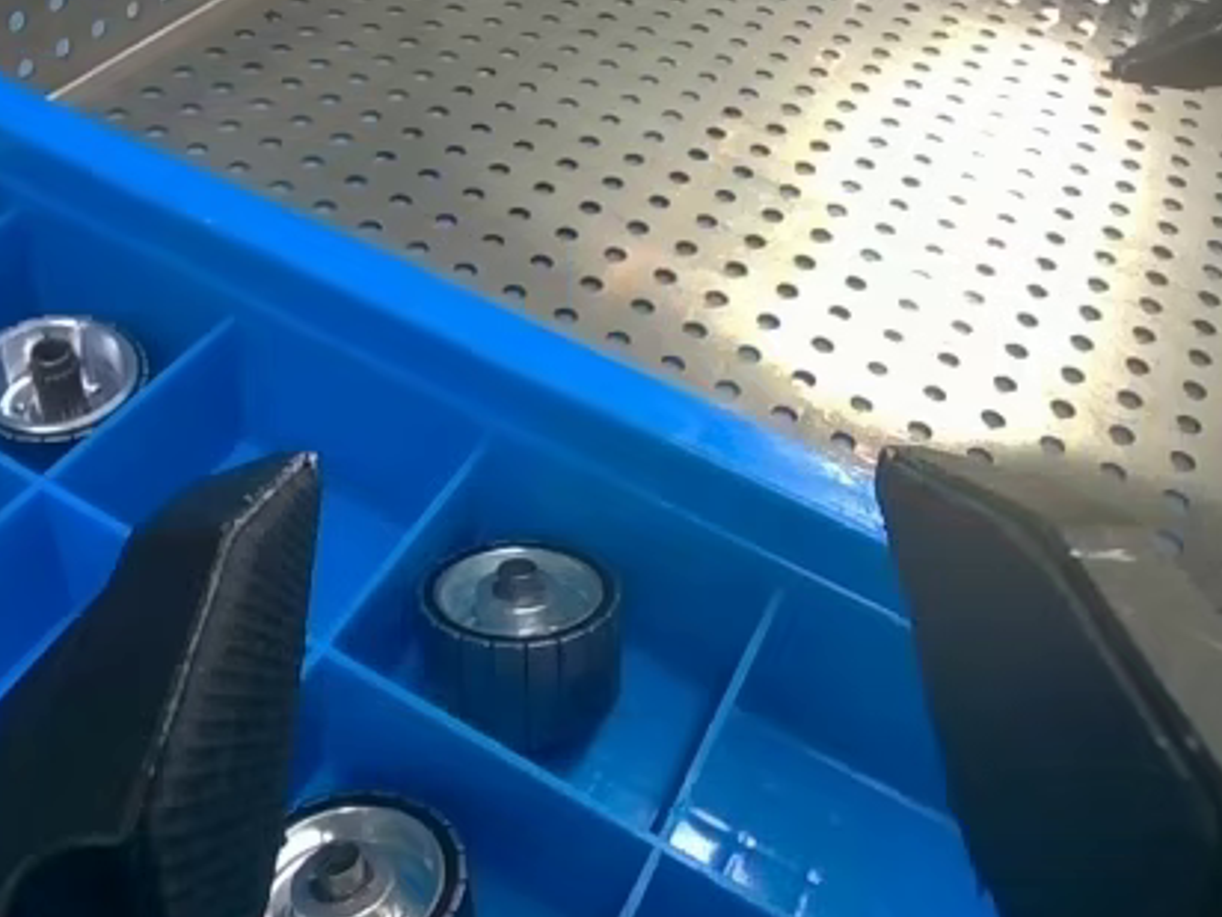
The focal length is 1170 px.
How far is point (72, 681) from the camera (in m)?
0.071
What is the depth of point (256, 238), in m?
0.215
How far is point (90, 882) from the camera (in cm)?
6.1
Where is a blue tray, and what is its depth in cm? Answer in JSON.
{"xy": [731, 897], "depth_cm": 15.7}
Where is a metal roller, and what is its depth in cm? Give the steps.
Location: (520, 615)
Opposite edges: (425, 646), (618, 646)
Span in the image = 618 - 425 = 193 px
Physical span ≈ 3.2 cm
Distance = focal length * physical span / span in the image = 1170 * 3.2 / 193 = 19.4 cm
